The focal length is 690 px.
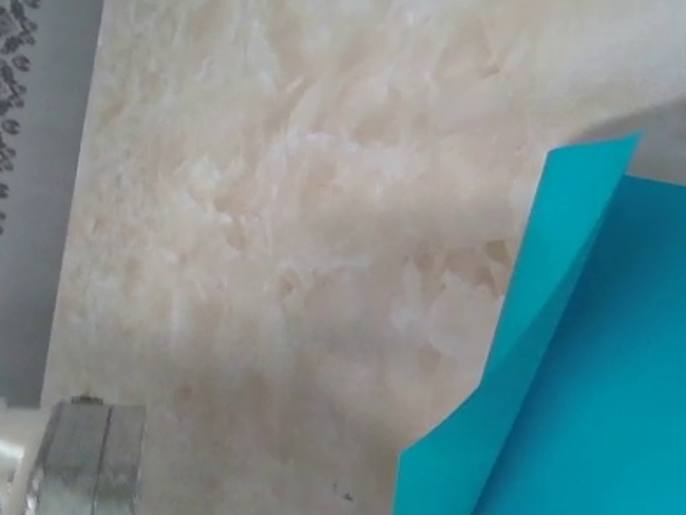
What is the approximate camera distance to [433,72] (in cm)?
28.6

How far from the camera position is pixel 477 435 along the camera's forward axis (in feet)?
0.679

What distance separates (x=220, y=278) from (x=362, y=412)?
0.490 feet

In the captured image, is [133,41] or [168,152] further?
[133,41]

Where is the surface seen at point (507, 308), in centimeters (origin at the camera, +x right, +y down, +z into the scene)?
(5.4, 1.7, 22.0)

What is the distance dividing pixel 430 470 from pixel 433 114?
0.145 m

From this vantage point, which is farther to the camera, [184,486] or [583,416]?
[184,486]

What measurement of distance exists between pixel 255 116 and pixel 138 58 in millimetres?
212

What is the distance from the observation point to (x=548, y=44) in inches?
9.45

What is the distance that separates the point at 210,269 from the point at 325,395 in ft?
0.453

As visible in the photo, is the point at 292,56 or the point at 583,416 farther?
the point at 292,56

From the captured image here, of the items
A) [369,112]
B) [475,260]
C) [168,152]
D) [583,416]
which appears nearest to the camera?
[583,416]

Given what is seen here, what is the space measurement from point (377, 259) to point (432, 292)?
0.123 ft

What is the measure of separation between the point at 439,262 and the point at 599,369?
0.083m

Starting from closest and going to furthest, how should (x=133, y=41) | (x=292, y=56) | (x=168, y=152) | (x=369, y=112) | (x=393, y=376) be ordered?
1. (x=393, y=376)
2. (x=369, y=112)
3. (x=292, y=56)
4. (x=168, y=152)
5. (x=133, y=41)

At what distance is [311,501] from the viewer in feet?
0.980

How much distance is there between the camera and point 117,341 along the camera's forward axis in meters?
0.507

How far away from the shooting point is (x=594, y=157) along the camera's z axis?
8.09 inches

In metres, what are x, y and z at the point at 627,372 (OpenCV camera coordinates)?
(0.083, 0.033, 0.191)

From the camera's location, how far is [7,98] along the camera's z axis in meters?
0.683

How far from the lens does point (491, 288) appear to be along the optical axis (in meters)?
0.240

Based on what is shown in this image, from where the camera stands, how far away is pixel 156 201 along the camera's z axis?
49.4cm

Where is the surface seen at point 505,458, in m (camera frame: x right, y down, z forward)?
(0.053, 0.066, 0.217)
